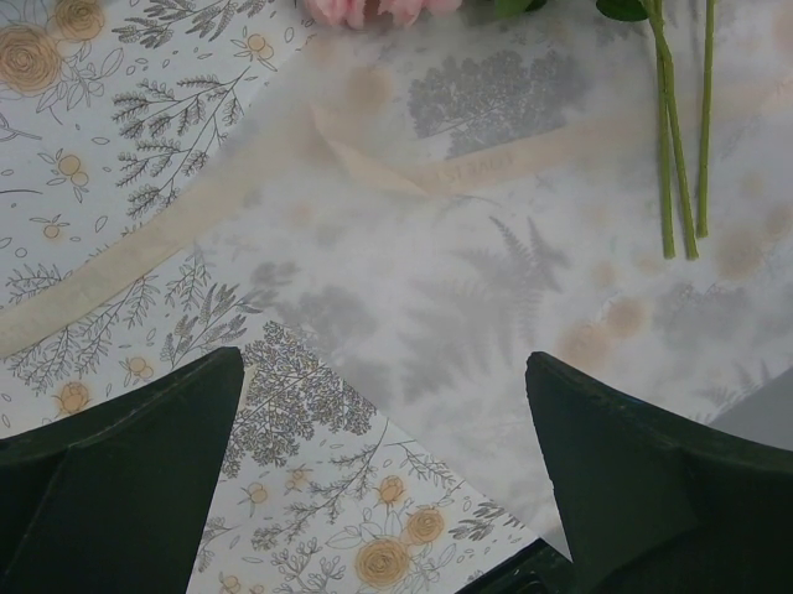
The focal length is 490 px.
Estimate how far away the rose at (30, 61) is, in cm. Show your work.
Real size ≈ 3.9 cm
Opposite edges: (30, 25), (30, 93)
Size in pixels = 93 - 25 = 68 px
Distance from the camera = focal length * real size / size in pixels = 490 * 3.9 / 68 = 28.1 cm
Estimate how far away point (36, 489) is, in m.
0.063
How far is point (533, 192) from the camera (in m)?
0.343
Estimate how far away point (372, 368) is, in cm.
33.8
